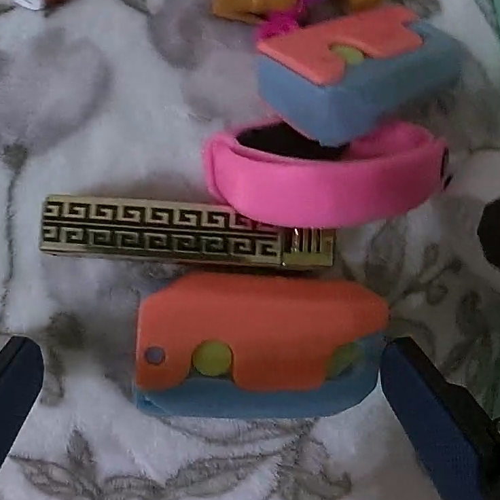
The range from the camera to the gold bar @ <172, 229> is 0.109 m.
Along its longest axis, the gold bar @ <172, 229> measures 0.080 m.
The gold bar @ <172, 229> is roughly 0.016 m across.
